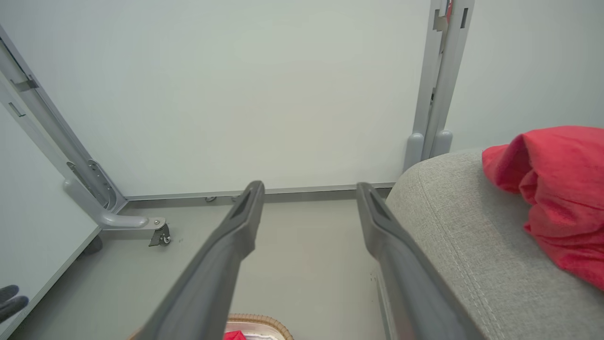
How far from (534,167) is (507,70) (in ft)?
1.569

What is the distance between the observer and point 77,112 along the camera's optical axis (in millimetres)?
609

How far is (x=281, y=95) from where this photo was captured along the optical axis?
54.8 cm

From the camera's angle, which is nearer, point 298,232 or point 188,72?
point 188,72

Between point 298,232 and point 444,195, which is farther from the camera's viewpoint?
point 298,232

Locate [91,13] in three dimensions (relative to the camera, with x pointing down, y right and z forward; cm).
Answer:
(-33.0, -44.7, 46.3)

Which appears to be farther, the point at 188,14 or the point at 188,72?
the point at 188,72

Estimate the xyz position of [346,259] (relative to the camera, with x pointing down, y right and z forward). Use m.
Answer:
(0.227, 0.112, 0.580)

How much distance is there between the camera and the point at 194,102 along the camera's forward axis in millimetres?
572

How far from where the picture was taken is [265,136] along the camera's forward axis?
61.5cm

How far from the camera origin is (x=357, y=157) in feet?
2.074

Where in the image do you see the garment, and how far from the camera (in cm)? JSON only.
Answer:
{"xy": [557, 193], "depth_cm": 14.5}

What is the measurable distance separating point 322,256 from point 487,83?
55.6 cm

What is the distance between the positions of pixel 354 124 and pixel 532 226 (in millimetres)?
428

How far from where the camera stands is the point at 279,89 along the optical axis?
540 millimetres

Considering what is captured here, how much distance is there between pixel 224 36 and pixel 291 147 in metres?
0.298

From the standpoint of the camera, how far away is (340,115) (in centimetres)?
56.6

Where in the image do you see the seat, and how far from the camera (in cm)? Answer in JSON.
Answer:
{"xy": [462, 227], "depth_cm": 23.3}

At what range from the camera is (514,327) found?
0.160 m
